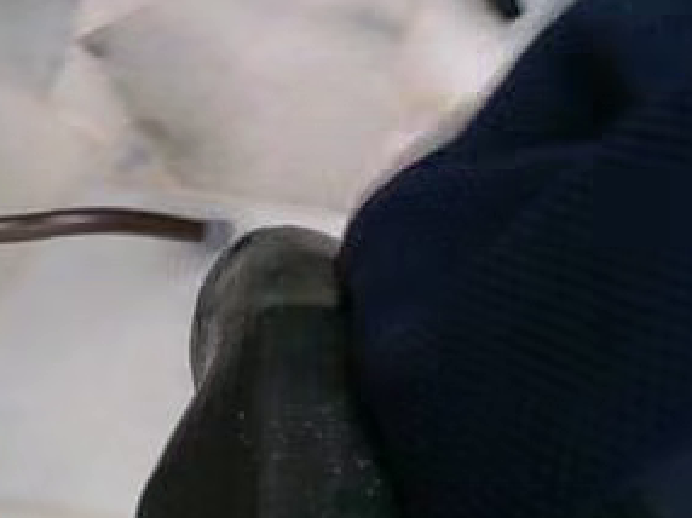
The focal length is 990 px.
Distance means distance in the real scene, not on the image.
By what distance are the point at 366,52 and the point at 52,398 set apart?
0.416m

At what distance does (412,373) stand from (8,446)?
2.533 ft

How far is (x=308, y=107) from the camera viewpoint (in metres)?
0.881

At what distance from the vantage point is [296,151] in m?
0.865

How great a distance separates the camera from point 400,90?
883 mm

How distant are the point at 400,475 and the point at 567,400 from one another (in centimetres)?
1.1

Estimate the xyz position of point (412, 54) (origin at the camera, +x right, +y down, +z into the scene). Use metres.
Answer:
(0.061, -0.190, 0.898)

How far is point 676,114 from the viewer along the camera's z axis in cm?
6.0

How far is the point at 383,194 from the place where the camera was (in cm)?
8.3

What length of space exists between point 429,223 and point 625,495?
0.074 ft

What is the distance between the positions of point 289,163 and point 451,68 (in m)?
0.174

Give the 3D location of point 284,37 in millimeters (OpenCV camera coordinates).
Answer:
(-59, -210, 914)

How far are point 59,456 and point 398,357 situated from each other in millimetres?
754

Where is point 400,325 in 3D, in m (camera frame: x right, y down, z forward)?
(0.004, 0.004, 0.065)

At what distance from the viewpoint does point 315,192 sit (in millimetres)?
847

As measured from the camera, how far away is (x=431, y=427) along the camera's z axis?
61 mm

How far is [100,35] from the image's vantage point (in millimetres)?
927

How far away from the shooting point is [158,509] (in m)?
0.061
